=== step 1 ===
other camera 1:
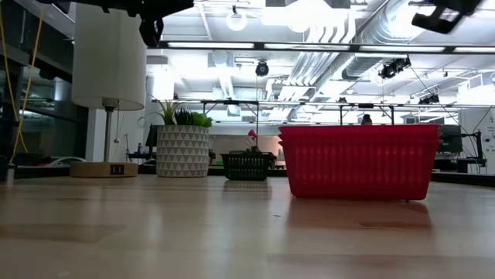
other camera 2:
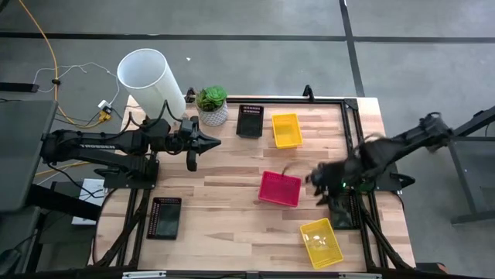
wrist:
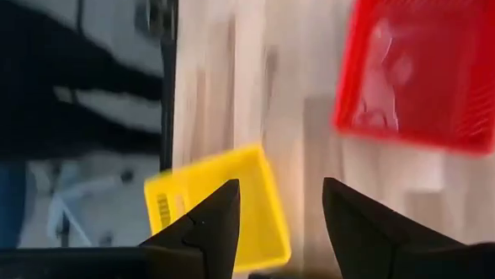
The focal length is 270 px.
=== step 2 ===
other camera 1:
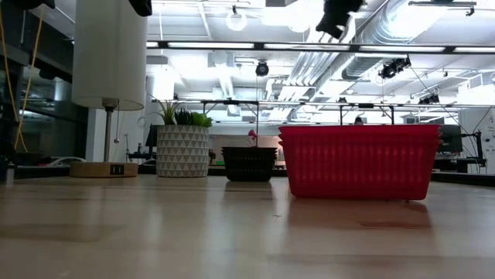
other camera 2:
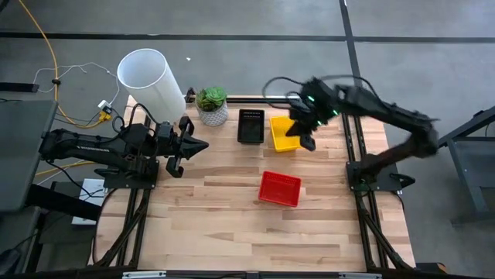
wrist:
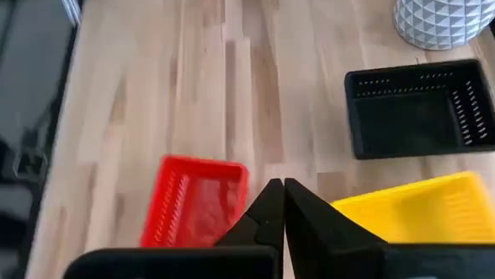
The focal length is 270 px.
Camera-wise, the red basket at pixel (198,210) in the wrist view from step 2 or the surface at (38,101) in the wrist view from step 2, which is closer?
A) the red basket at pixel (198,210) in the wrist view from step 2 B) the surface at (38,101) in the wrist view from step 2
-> A
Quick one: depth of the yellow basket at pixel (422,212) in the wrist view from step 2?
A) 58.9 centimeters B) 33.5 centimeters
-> B
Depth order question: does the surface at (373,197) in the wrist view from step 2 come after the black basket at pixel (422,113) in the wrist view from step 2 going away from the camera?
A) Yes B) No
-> B
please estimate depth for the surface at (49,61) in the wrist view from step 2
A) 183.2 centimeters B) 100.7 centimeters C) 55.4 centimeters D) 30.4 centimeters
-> C
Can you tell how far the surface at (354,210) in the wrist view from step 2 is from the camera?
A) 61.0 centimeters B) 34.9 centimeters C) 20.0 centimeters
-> B
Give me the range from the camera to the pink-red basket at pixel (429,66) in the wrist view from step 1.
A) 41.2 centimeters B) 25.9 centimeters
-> B
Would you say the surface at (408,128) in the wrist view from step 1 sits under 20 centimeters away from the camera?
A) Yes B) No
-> B
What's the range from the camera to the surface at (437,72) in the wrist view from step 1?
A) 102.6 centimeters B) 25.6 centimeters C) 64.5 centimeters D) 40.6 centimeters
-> B
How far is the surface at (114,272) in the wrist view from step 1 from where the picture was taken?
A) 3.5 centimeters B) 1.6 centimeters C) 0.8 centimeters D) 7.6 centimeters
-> A
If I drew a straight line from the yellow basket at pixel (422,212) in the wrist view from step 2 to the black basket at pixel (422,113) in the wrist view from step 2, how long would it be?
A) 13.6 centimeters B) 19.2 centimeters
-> A
